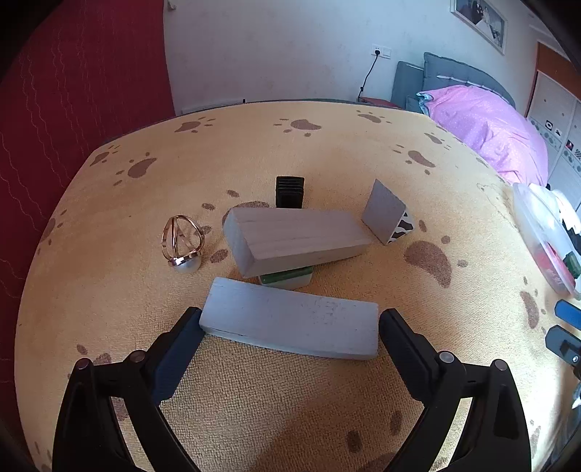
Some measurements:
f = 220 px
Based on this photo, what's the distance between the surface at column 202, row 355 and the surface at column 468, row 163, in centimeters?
~45.2 cm.
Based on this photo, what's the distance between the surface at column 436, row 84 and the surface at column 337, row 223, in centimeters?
~176.2 cm.
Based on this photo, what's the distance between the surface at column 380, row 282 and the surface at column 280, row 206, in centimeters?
~8.4 cm.
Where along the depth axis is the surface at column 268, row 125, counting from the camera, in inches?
~10.7 in.
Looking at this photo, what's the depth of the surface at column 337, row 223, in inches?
~5.2 in.
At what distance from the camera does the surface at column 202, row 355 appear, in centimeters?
~10.3 cm.
